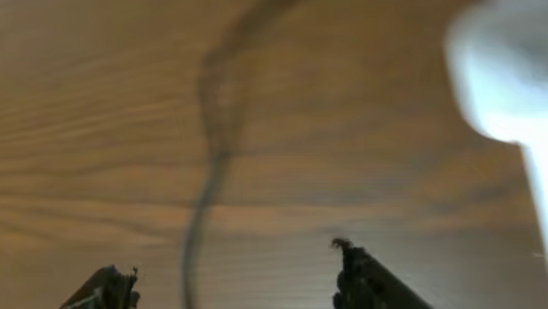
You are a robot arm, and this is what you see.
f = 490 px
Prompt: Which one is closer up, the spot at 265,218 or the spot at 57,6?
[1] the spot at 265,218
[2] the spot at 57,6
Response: [1] the spot at 265,218

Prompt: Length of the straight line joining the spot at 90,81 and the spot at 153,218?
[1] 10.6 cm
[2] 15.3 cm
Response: [1] 10.6 cm

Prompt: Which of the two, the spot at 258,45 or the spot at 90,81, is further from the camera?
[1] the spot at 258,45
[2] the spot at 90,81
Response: [2] the spot at 90,81

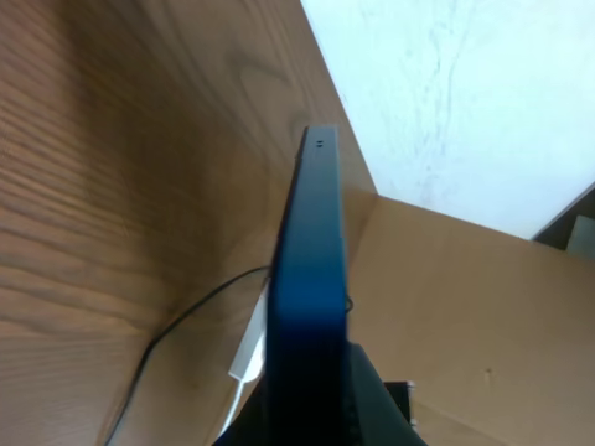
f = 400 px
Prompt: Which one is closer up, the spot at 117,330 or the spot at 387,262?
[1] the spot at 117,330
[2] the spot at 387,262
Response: [1] the spot at 117,330

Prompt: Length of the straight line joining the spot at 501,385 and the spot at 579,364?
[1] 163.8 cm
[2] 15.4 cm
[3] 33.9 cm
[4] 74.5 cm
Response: [2] 15.4 cm

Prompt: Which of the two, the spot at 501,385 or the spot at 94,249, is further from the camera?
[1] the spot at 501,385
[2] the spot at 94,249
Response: [1] the spot at 501,385

